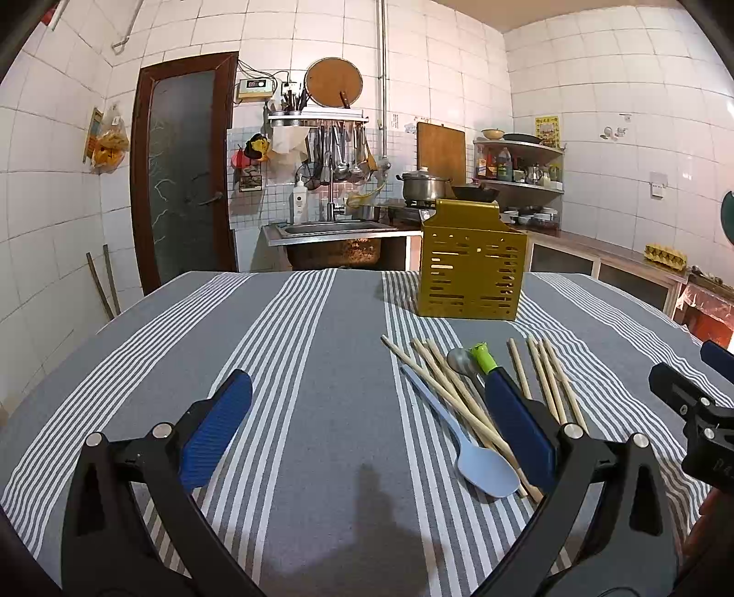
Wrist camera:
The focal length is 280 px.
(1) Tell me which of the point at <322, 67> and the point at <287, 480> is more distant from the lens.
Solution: point at <322, 67>
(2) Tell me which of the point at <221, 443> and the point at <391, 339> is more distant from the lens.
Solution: point at <391, 339>
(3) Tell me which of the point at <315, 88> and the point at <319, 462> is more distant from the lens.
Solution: point at <315, 88>
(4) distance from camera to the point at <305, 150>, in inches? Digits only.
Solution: 55.1
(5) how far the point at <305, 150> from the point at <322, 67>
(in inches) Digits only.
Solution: 23.9
